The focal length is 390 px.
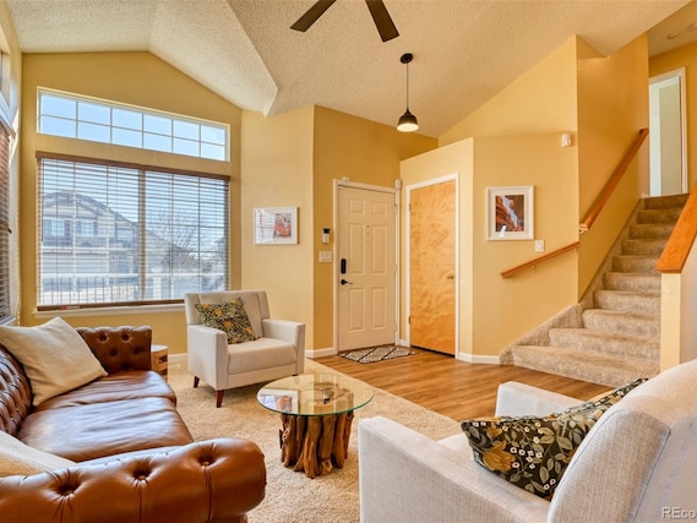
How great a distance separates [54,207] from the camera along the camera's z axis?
12.5 feet

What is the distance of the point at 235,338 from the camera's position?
342 cm

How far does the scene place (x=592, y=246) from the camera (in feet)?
14.3

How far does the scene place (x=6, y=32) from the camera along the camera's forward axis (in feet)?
10.3

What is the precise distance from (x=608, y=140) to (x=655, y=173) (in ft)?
9.30

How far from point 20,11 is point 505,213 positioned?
4900 millimetres

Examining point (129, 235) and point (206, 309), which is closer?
point (206, 309)

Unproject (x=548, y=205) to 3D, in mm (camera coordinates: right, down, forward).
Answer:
(2216, -625, 4286)

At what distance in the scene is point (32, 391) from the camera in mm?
1996

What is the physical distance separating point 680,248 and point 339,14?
340 cm

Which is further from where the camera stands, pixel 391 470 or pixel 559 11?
pixel 559 11

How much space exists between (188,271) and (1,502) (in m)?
4.00

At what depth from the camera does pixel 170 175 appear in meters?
4.43

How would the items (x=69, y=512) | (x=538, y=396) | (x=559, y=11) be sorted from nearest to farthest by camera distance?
(x=69, y=512), (x=538, y=396), (x=559, y=11)

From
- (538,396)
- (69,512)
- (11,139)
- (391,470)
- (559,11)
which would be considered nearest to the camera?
(69,512)

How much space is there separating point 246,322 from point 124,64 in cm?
313

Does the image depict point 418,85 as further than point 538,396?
Yes

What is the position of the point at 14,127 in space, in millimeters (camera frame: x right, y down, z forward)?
(-2911, -1161, 3365)

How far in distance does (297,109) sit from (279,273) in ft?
6.67

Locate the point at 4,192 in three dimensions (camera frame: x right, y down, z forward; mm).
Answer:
(-2770, -551, 3111)

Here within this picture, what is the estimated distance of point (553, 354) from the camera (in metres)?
3.93

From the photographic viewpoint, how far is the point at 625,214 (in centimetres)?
486

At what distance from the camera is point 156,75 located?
435 centimetres
